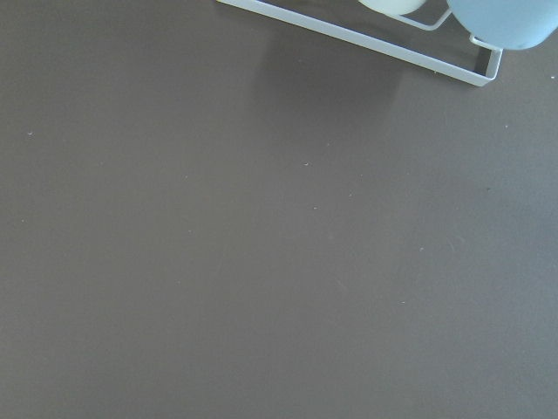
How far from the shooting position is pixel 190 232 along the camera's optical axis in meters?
0.29

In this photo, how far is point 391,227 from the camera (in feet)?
1.01

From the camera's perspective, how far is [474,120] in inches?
12.53

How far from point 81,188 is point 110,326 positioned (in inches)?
3.90

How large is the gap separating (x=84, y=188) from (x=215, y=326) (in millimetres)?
135

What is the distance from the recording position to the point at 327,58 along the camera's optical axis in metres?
0.31

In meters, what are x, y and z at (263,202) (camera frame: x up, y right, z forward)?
(0.007, -0.012, 0.299)

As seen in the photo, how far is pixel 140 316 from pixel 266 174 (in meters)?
0.14

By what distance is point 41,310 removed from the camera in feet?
0.92

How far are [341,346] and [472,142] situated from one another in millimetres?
187

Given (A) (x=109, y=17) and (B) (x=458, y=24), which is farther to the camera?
(B) (x=458, y=24)

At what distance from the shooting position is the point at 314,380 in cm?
29.7

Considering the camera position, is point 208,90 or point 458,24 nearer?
point 208,90

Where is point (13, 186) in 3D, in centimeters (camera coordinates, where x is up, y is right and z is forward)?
(1.8, -18.5, 28.2)

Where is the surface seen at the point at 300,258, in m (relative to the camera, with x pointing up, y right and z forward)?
(-0.035, 0.015, 0.300)

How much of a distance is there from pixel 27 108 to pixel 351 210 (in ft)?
0.80

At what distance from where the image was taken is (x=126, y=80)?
293 millimetres

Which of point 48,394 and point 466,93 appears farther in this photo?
point 466,93

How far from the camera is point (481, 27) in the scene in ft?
0.72

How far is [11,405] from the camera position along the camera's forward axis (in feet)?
0.90

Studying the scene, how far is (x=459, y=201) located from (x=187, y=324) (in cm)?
22.5
